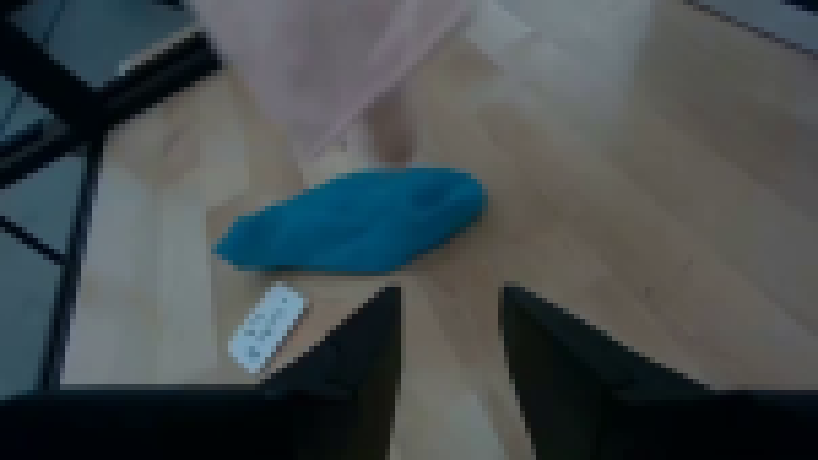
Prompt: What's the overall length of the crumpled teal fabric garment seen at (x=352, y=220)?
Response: Probably 16.3 cm.

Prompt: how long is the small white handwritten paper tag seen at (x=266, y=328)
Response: Roughly 5.3 cm at its longest.

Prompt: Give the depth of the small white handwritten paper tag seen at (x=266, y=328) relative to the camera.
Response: 26.0 cm.

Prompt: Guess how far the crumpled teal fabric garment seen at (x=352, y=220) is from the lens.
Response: Approximately 26.3 cm.

